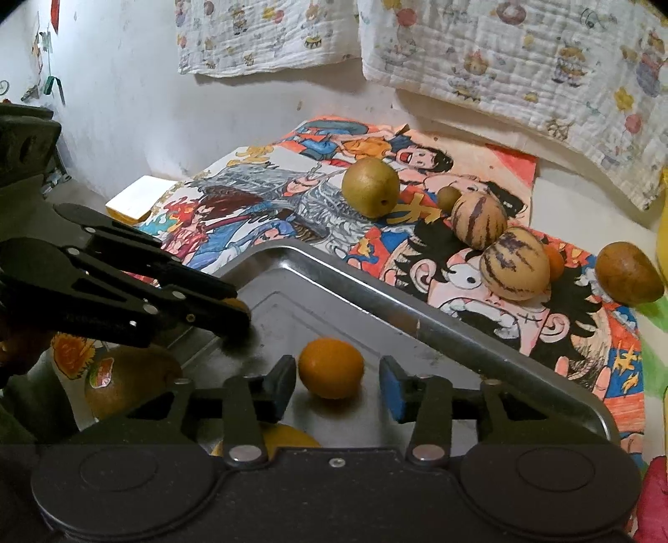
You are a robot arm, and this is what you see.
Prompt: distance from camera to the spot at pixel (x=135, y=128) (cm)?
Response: Close to 89.5 cm.

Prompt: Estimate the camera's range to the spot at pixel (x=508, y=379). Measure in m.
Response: Depth: 0.162 m.

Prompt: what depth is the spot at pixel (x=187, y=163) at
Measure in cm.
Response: Roughly 85.3 cm from the viewpoint.

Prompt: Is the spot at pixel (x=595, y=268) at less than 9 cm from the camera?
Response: No.

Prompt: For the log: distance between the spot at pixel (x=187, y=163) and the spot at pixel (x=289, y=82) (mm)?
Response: Just about 537 mm.

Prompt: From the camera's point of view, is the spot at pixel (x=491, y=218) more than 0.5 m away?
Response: No.

